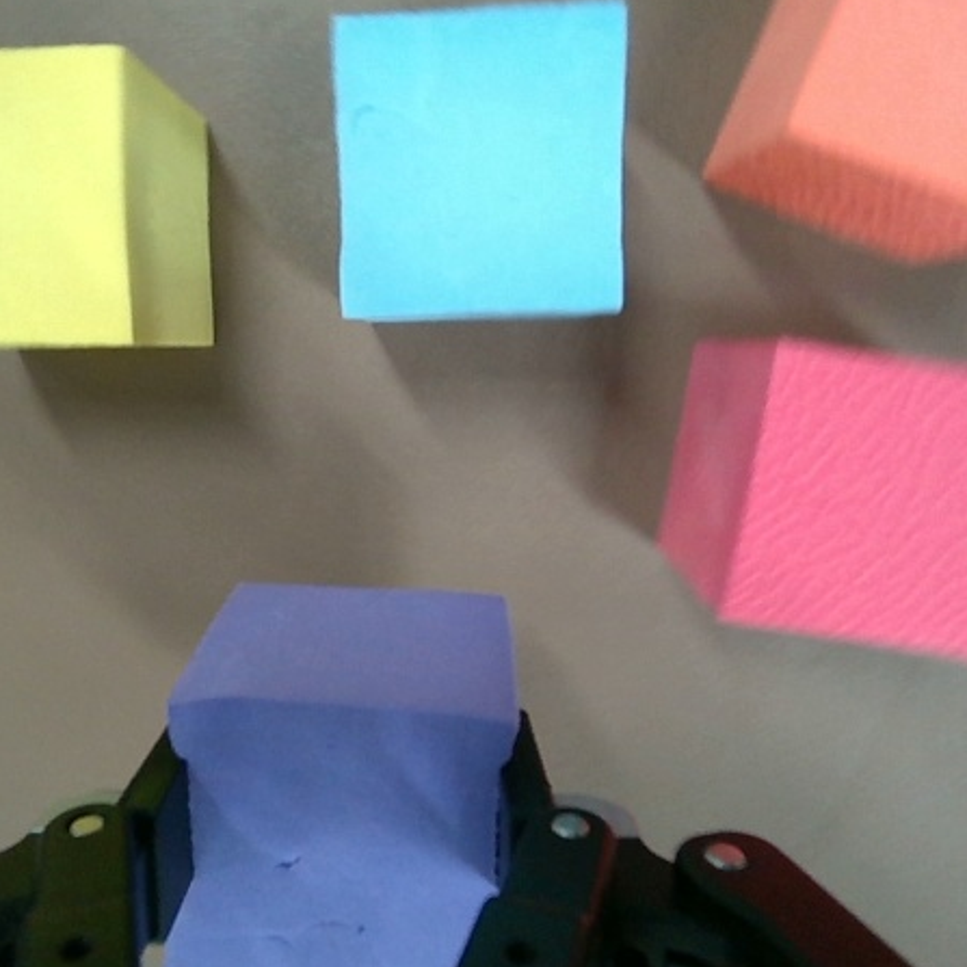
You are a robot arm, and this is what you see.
**Which way would a fan aimed from the yellow block at <33, 180> at the pink block at <859, 494> push the air, right or left as seen by the camera?
1: right 2: left**
1: right

**Counting items across the picture from one side, which side, right or left, should you count from for the pink block at <859, 494> to be counted after the light blue block at <479, 115>?
1: left 2: right**
1: left

**Is a leftward sweep from the image centre the one that risks meeting the yellow block at <33, 180>?
1: yes 2: no**
1: yes

